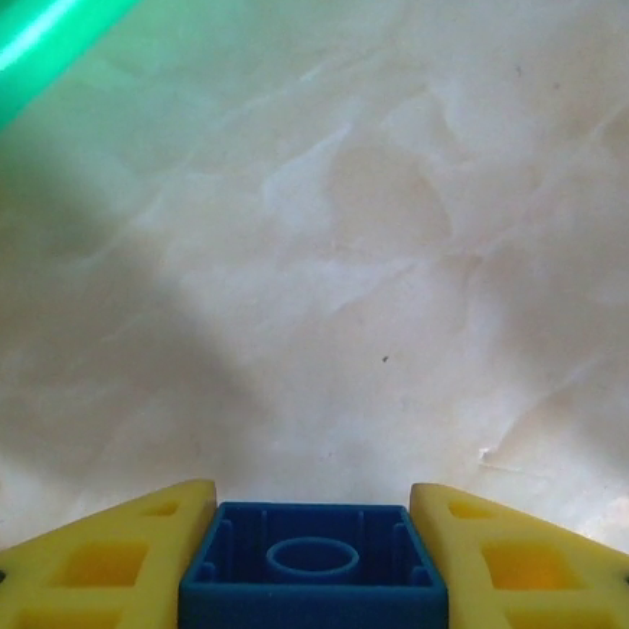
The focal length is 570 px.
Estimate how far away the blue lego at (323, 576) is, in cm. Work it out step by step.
Real span ≈ 3.1 cm
Edge pixels: (183, 576), (439, 576)
Span in pixels = 439 − 183 = 256 px
Depth = focal length × real span ÷ span in pixels = 570 × 3.1 ÷ 256 = 6.9 cm
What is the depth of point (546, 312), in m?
0.11
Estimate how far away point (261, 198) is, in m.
0.11
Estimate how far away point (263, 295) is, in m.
0.11
